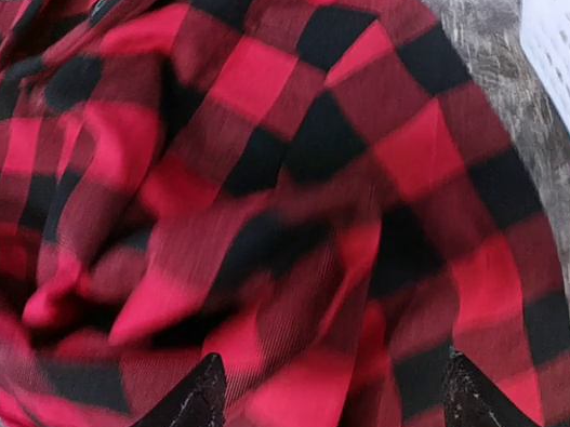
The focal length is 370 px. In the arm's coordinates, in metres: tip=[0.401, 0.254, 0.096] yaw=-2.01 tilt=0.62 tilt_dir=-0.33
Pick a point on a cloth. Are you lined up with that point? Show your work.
Cloth: at (260, 170)
Going straight down, the gripper lands at: (343, 337)
Offset right in the picture ≈ -0.043 m
Offset up in the picture ≈ 0.074 m
Picture right, in the arm's axes = (cos(yaw), sin(yaw)) = (cos(-2.01), sin(-2.01)) = (-0.425, -0.905)
Picture up, in the arm's axes = (-sin(yaw), cos(yaw)) = (0.905, -0.425)
Move = offset right × picture right + offset up × picture up = -0.043 × (-0.425, -0.905) + 0.074 × (0.905, -0.425) = (0.085, 0.007) m
New position = tip + move = (0.401, 0.254) + (0.085, 0.007) = (0.486, 0.261) m
Length of the move = √(0.085² + 0.007²) = 0.085 m
Lined up (within 0.02 m)? 0.085 ≥ 0.02, so no
